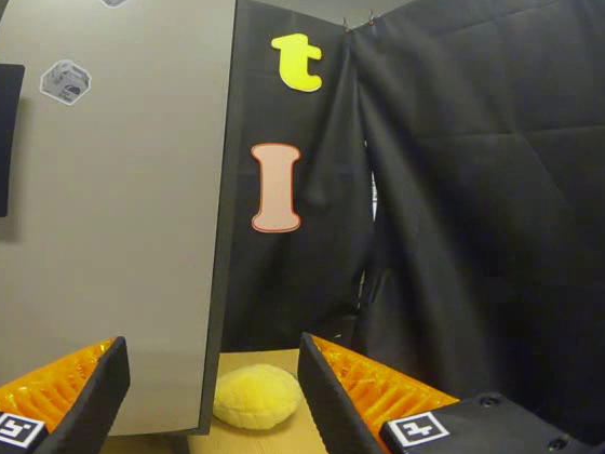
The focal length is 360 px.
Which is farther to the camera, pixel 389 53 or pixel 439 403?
pixel 389 53

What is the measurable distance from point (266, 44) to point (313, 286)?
0.92 m

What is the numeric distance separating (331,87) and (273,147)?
1.128 feet

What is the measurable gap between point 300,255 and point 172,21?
2.931ft

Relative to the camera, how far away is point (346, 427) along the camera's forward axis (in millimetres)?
89

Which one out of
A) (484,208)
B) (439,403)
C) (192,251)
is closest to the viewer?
(439,403)

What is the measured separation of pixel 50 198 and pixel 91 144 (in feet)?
0.22

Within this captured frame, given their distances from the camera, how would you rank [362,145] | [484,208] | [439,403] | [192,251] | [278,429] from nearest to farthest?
[439,403], [192,251], [278,429], [484,208], [362,145]

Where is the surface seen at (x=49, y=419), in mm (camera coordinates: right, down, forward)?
(-68, 69, 66)

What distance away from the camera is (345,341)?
116.7 centimetres

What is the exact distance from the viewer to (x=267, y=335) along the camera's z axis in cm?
108.0

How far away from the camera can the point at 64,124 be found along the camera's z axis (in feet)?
0.77

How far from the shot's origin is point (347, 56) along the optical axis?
44.28 inches

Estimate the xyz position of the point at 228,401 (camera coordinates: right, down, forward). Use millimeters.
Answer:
(-126, 407, 614)

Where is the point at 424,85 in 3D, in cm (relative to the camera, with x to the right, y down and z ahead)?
(37.7, -44.2, 88.8)

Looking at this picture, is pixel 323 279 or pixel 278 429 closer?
pixel 278 429

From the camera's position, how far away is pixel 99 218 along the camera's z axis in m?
0.27

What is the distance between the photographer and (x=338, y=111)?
111.6 cm

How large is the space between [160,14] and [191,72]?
3.22 inches

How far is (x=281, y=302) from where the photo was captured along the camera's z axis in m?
1.08

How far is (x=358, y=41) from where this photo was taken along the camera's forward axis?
109.0 centimetres

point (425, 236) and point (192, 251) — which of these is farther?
point (425, 236)

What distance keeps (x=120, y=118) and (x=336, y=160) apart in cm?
90.5
